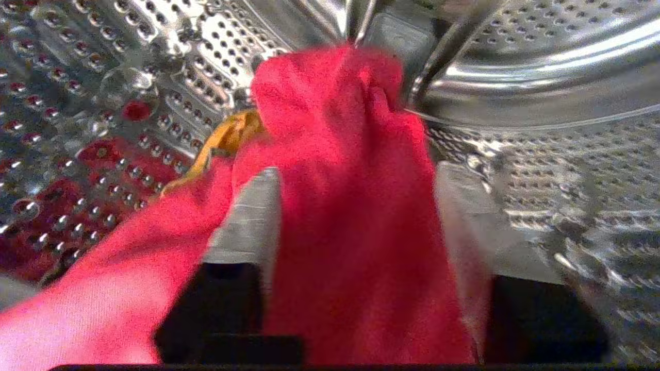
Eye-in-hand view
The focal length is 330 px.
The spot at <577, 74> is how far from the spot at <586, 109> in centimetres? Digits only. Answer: 3.5
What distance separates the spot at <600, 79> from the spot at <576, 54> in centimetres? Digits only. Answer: 3.2
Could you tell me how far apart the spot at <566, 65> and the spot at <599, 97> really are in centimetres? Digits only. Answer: 4.2
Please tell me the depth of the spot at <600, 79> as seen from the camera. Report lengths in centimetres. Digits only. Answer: 31.1
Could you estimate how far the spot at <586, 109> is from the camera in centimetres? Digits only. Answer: 31.9
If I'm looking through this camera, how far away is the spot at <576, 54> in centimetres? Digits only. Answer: 31.5
